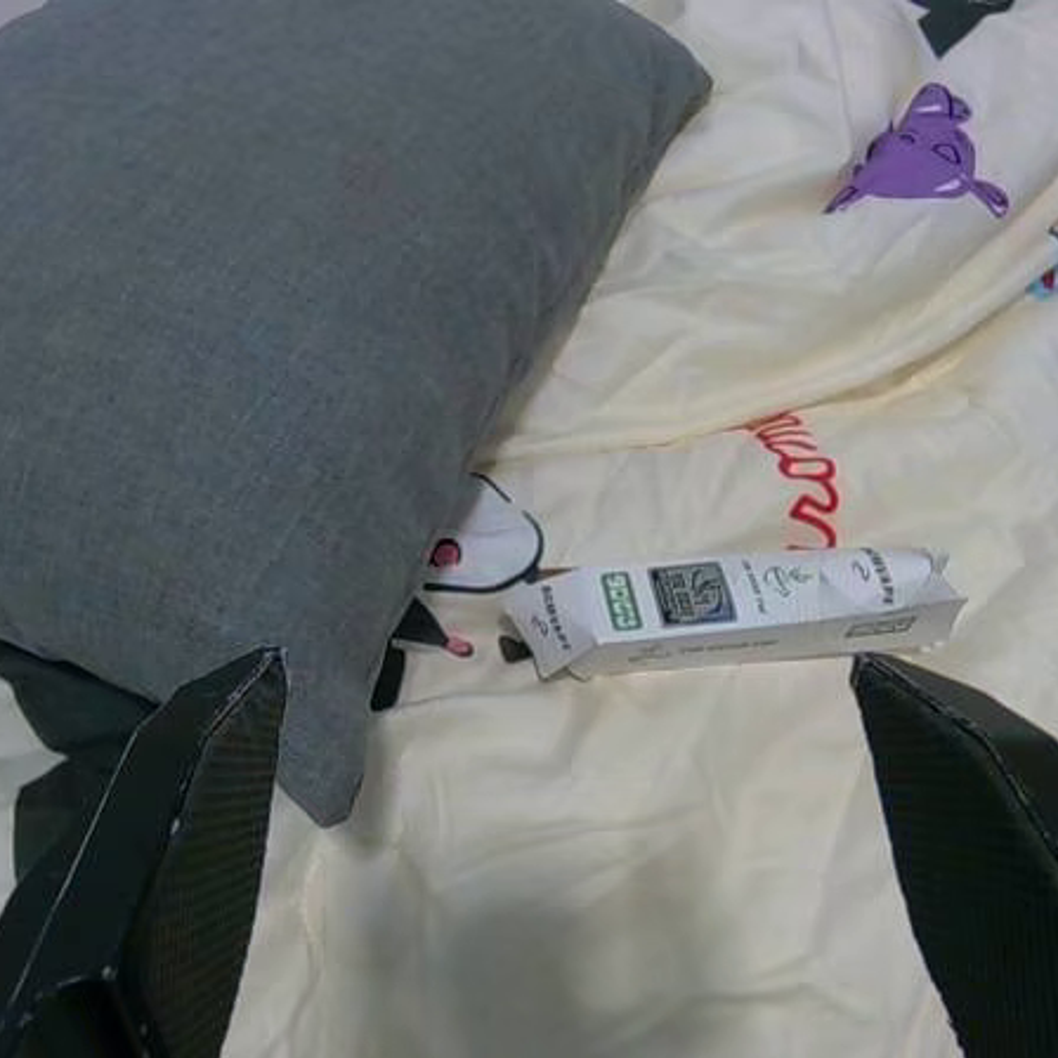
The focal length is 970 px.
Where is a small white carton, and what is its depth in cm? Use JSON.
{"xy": [775, 603], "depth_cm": 31.6}
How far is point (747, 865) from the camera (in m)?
0.299
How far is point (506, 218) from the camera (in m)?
0.327
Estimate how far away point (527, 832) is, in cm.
29.9
